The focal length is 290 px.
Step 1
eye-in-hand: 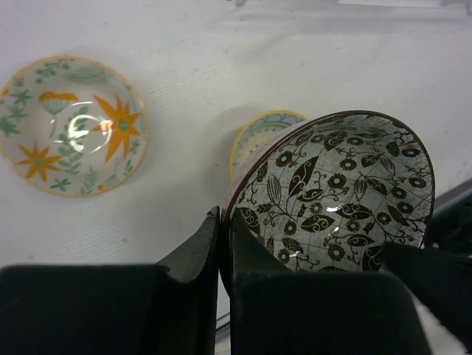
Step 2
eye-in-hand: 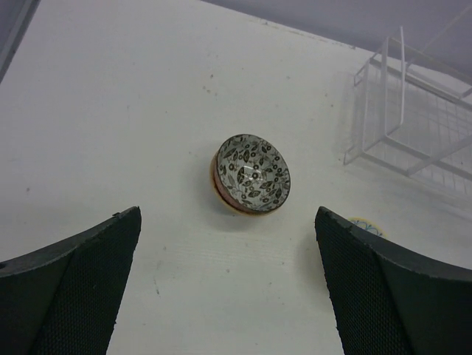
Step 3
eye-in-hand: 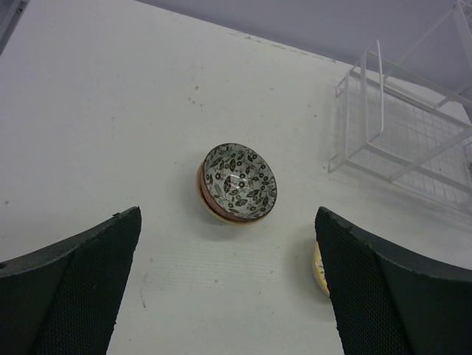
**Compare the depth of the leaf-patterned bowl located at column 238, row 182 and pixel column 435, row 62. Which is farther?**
Pixel column 435, row 62.

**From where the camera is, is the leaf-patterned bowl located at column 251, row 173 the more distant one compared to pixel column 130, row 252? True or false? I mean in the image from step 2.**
True.

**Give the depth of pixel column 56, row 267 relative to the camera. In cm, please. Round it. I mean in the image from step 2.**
About 9 centimeters.

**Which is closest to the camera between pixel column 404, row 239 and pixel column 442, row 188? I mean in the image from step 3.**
Pixel column 404, row 239.

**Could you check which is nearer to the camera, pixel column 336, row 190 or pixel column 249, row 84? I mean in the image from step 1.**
Pixel column 336, row 190.

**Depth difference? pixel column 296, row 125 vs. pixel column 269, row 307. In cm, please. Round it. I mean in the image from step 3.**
About 18 centimeters.

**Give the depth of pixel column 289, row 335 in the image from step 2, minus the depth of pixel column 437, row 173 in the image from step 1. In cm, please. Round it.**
-8 centimeters.

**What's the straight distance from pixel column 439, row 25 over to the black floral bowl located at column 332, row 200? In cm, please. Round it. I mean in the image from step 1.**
About 43 centimeters.

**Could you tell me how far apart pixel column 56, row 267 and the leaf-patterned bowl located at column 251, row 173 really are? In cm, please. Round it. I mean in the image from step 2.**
About 37 centimeters.

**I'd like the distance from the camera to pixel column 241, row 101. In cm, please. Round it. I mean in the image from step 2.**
About 53 centimeters.

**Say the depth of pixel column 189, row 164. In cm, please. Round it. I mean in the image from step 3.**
About 46 centimeters.

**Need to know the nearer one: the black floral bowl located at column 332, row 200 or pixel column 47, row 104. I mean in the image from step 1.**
The black floral bowl located at column 332, row 200.

